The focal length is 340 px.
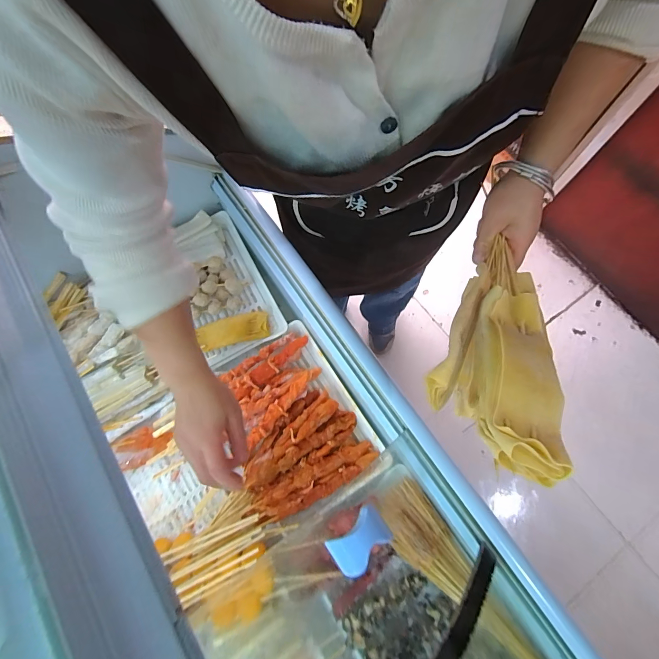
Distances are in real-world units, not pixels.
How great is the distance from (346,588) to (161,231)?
1.769ft

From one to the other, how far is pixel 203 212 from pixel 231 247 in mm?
85

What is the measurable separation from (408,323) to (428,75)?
1034mm

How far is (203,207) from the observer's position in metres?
0.674

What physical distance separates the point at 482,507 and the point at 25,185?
0.860 m

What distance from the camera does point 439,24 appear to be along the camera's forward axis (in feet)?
0.561

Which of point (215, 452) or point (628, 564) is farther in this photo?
point (628, 564)

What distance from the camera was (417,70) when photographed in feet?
0.640

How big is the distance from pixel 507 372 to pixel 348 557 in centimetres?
24.1

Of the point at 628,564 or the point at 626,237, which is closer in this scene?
the point at 628,564

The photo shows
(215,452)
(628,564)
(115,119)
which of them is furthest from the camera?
(628,564)

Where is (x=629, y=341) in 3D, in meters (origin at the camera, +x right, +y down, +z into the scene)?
(1.021, 0.040, 1.170)

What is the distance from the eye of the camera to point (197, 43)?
0.177 metres

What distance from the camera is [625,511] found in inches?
39.94

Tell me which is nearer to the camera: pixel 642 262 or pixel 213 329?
pixel 213 329

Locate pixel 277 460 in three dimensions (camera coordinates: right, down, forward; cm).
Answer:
(-8.1, 20.0, 52.4)

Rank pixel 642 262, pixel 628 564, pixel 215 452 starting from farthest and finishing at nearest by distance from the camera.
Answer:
pixel 642 262 → pixel 628 564 → pixel 215 452

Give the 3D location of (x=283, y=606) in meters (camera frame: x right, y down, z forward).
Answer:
(-0.065, 0.386, 0.482)

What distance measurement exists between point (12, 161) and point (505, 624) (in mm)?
891

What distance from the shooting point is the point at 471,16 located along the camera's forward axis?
16.4 cm

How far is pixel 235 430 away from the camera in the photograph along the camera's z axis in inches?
14.39

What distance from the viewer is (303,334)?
2.011ft

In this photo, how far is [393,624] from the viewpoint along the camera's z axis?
467mm
